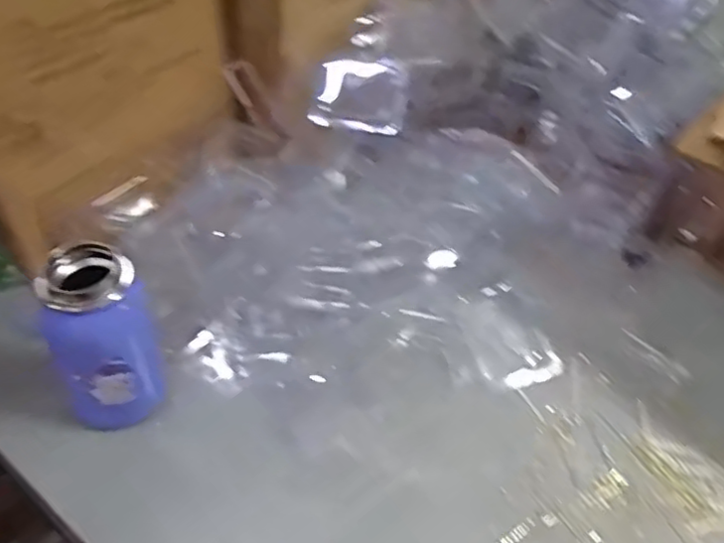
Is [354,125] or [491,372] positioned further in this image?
[354,125]

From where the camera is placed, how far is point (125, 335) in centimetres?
46.2

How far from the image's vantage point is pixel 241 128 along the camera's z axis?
0.69 m

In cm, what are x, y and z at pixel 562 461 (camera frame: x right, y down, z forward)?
(15.6, 14.7, 51.1)

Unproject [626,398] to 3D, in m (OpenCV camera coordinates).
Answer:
(0.222, 0.107, 0.552)

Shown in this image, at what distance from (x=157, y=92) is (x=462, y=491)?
0.47m

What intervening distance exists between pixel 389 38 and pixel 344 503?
50.7 centimetres

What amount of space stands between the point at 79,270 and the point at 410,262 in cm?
31.1

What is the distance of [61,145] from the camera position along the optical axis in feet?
1.97

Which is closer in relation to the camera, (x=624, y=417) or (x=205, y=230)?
(x=624, y=417)

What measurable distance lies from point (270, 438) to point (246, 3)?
1.436 feet

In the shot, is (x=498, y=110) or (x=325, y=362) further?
(x=498, y=110)

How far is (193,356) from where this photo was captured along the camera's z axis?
1.880ft

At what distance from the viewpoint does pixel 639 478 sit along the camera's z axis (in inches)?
19.90

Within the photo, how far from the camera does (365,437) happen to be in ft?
1.70

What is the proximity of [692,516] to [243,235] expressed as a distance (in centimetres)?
45.5

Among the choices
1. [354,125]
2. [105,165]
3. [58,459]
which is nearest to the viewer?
[58,459]

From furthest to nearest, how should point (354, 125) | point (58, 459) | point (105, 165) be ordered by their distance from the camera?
1. point (354, 125)
2. point (105, 165)
3. point (58, 459)

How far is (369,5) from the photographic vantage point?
0.80 meters

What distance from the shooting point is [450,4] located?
0.74 metres

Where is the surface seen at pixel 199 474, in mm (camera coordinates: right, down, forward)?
(-125, 155, 506)

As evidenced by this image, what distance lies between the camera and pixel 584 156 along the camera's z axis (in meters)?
0.74

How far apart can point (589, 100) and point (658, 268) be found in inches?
7.89
